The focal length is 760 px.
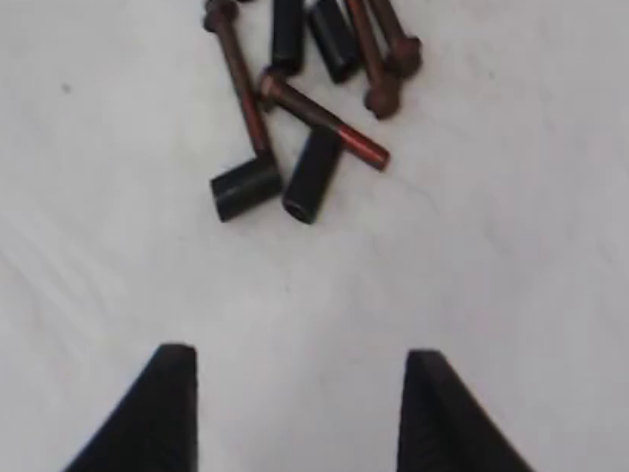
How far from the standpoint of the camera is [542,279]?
0.995 feet

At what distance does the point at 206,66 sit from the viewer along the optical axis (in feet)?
1.128

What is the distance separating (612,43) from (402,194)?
0.114 m

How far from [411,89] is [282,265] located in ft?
0.315

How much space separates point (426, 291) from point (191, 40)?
158 millimetres

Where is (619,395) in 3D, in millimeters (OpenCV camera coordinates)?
(111, 58, 289)

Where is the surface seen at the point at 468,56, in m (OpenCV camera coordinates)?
(0.068, -0.080, 0.333)

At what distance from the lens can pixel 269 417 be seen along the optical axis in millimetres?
296

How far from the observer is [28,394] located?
31.1cm

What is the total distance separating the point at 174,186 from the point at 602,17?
20.2 cm

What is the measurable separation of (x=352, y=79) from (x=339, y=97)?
0.037 feet

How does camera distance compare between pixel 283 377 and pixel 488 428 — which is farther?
pixel 283 377

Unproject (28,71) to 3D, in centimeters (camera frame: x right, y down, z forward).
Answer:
(-13.5, -7.8, 35.2)

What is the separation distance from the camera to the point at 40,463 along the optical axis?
302 millimetres

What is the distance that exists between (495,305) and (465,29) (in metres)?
0.124

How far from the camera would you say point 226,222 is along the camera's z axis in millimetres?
313

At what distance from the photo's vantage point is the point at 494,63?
0.332 meters

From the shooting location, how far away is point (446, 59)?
1.095ft

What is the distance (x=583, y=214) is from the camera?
1.016 ft

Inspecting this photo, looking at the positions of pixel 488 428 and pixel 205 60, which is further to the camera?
pixel 205 60
